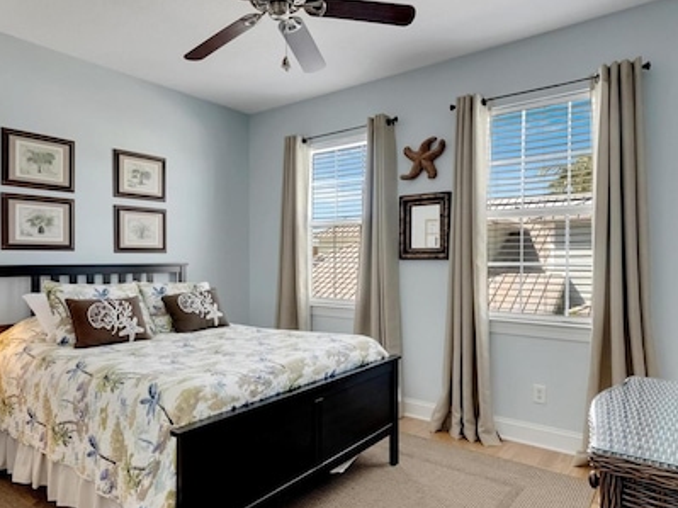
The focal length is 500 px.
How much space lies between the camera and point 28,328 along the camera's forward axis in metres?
2.87

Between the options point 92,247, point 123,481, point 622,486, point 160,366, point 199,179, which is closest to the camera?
point 622,486

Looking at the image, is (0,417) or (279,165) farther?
(279,165)

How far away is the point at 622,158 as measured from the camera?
316 cm

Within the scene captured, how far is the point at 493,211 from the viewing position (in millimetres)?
3733

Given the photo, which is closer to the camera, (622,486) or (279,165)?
(622,486)

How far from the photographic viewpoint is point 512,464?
319 centimetres

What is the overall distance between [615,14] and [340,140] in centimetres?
210

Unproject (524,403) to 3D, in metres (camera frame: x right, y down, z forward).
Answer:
(1.23, 1.01, 3.58)

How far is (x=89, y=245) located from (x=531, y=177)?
10.6 feet

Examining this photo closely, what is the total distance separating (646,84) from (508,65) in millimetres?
842

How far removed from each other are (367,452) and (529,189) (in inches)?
81.8

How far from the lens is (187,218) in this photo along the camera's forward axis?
14.6 feet

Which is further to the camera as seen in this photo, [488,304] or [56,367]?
[488,304]

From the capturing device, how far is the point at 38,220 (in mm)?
3318

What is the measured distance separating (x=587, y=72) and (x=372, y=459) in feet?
9.13

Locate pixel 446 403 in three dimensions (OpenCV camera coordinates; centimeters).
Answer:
(75, 107, 373)

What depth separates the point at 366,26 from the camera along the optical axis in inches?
126

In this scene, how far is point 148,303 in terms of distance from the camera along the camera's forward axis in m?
3.34

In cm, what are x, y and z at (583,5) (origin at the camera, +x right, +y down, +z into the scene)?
(142, -146, 312)

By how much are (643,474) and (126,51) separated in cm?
370

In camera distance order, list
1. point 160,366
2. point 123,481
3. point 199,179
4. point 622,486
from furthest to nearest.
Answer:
point 199,179 → point 160,366 → point 123,481 → point 622,486

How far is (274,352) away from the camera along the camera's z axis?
2.64m
